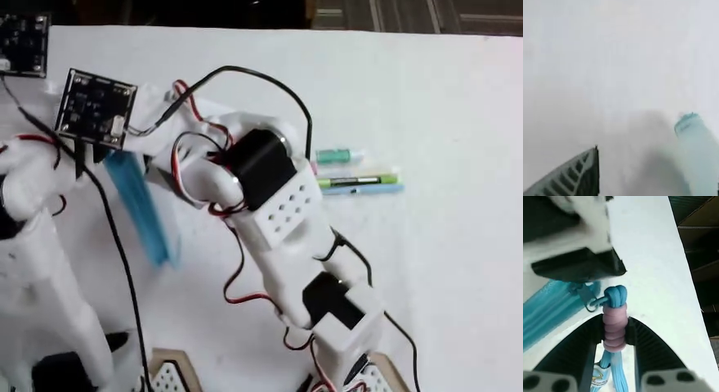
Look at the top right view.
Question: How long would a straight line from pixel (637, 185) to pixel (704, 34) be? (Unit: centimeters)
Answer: about 18.9 cm

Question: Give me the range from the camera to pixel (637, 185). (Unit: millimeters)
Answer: about 345 mm

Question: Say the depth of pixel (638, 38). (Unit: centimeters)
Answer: about 41.2 cm

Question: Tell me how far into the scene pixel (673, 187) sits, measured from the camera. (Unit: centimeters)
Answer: about 33.9 cm

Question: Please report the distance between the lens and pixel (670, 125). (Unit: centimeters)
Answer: about 36.3 cm

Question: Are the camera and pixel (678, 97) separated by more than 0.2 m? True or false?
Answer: true

